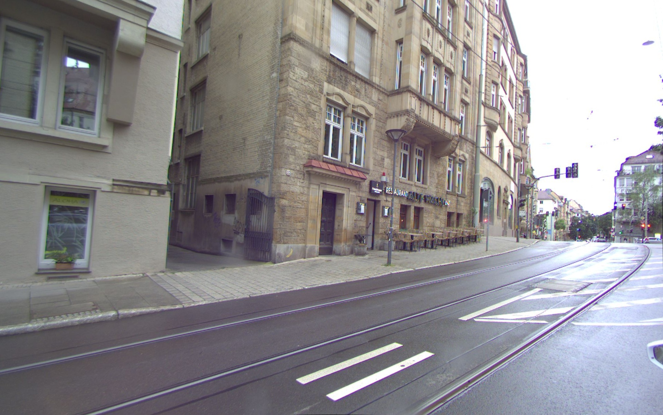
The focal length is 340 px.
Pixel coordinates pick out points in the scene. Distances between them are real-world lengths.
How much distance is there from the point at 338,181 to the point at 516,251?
956 centimetres

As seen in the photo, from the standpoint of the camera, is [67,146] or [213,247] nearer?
[67,146]

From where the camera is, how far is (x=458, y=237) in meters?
20.2

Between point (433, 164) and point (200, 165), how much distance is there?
11921 mm

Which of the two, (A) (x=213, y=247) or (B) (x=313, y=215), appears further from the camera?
(A) (x=213, y=247)

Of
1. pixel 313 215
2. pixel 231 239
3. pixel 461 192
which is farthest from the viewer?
pixel 461 192

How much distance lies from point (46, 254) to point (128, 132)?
3.05 metres

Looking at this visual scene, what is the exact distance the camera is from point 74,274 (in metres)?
7.25

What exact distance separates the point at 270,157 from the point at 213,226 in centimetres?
447

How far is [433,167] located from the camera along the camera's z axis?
1852 cm

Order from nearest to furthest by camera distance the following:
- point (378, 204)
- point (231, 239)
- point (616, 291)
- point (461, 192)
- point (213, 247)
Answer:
1. point (616, 291)
2. point (231, 239)
3. point (213, 247)
4. point (378, 204)
5. point (461, 192)

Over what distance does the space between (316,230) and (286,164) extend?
2501 mm

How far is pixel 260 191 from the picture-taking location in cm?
1142

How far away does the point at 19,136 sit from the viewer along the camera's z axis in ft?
22.0

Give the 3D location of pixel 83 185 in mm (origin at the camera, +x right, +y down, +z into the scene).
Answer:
(-5423, -514, 7354)

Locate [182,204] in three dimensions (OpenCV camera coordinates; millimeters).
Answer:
(-7749, -265, 17401)

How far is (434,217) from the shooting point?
61.5 ft

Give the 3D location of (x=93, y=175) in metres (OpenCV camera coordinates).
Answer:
(-5.30, -0.74, 7.48)

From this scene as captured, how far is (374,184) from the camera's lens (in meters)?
14.2

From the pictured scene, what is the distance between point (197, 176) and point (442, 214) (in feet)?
43.5

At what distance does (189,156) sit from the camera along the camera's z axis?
17.1 m

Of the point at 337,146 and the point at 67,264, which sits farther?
the point at 337,146

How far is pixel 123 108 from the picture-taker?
7588mm
